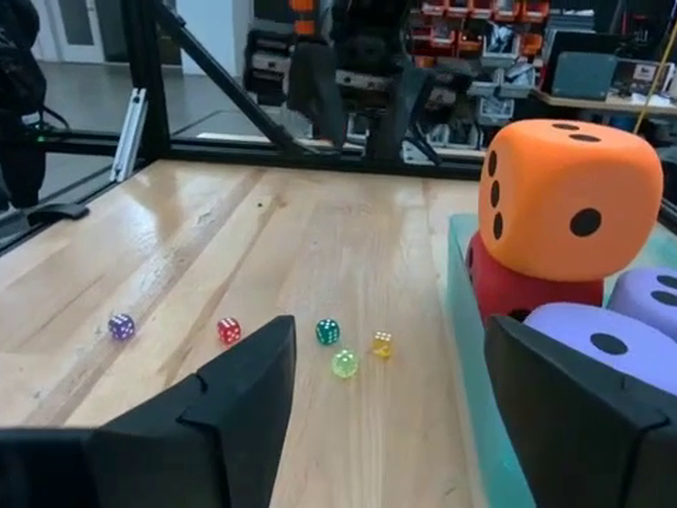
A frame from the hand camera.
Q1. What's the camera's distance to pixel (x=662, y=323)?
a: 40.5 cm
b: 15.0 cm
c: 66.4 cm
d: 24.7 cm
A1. d

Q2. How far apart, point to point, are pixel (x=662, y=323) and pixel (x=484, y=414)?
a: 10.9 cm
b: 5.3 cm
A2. a

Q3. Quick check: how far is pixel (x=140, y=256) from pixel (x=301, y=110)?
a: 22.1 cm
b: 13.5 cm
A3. a

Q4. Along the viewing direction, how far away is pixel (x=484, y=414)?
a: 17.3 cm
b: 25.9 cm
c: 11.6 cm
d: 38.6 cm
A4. b

